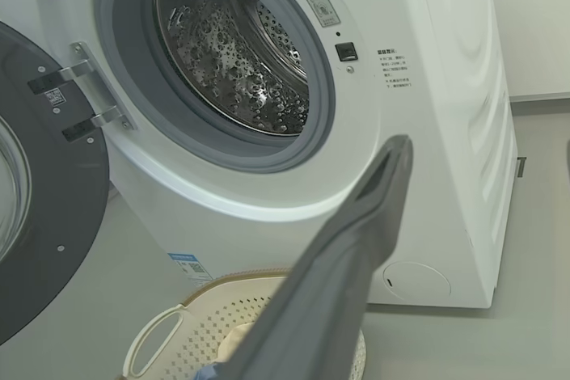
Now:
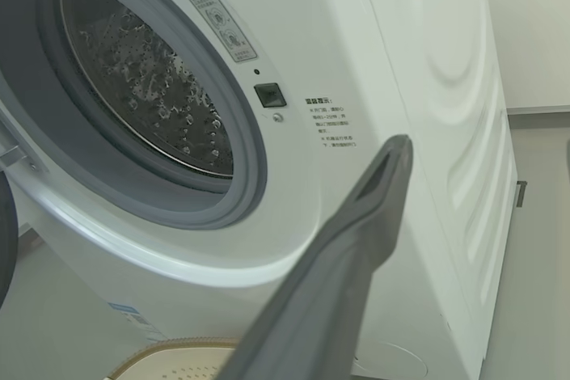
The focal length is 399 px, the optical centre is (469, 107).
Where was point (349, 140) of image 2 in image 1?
[407, 81]
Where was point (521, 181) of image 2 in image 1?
[521, 157]
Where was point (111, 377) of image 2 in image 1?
[183, 303]
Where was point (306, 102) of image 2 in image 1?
[378, 52]
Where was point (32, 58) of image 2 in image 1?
[135, 32]
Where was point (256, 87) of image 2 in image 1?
[336, 46]
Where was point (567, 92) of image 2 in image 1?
[560, 80]
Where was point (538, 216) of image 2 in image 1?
[536, 183]
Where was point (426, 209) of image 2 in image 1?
[455, 144]
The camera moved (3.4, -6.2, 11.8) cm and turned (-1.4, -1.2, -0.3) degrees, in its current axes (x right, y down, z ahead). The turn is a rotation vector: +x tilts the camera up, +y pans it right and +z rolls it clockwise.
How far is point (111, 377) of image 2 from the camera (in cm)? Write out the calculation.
In image 1: (183, 303)
Lens distortion: too large to triangulate
Estimated depth ≈ 46.8 cm
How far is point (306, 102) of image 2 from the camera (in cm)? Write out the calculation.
In image 1: (378, 52)
Lens distortion: small
Without the rotation = (378, 52) rotated by (1.4, 1.2, 0.3) degrees = (387, 42)
Shift in x = 387 - 306 = 81 px
Pixels from centre = 387 - 469 = -82 px
Depth = (focal length * move right - pixels from centre * move ahead) / shift = (399 * 3.4 - (-82) * 11.8) / 81 = (1356.6 - (-967.6)) / 81 = 2324.2 / 81 = 28.7 cm
